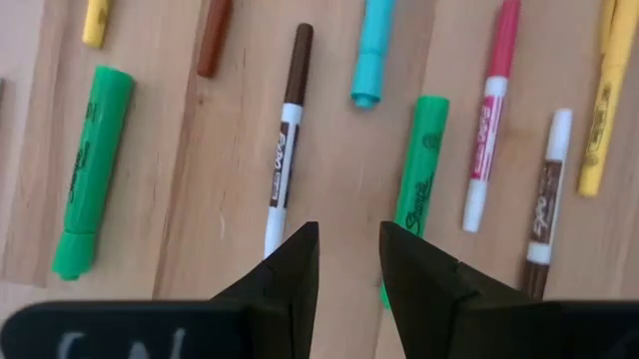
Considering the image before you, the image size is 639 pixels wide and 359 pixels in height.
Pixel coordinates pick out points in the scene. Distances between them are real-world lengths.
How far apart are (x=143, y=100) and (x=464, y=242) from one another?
0.209 m

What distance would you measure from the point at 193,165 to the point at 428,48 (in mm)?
156

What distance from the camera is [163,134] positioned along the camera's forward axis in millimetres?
191

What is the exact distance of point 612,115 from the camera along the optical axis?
0.609 ft

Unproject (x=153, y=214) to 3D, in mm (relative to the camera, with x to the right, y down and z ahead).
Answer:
(-100, 19, 191)

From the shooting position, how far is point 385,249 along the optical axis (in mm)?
97

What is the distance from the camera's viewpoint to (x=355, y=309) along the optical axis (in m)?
0.192

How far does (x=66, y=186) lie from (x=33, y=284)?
0.202ft

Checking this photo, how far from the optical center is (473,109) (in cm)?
19.1

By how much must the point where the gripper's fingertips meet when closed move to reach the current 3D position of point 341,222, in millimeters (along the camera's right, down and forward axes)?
(2, 5, 82)

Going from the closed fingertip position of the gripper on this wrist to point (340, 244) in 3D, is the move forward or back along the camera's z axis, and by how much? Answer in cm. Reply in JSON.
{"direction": "forward", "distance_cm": 8.2}

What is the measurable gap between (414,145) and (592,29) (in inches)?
5.17

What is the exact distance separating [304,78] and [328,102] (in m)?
0.020

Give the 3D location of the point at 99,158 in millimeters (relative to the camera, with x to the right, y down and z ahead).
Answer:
(-123, -13, 177)

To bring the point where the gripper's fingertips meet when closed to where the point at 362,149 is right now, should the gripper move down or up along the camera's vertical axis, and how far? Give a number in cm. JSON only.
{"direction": "up", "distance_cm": 3.9}

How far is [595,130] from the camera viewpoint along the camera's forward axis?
188 millimetres

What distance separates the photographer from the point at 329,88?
0.191 metres

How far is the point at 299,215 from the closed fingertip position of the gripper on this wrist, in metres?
0.085

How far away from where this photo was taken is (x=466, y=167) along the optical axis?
0.191 meters

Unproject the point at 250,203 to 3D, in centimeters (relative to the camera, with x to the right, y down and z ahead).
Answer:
(-4.3, 1.3, 19.1)

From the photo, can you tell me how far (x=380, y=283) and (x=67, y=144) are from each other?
0.204 metres

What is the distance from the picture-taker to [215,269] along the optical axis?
19.1 centimetres
